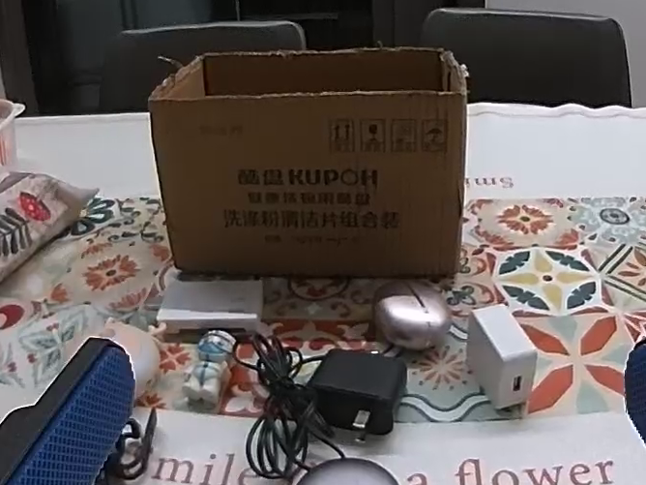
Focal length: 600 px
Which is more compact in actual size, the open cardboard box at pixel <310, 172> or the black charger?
black charger
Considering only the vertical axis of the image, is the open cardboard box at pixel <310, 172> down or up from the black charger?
up
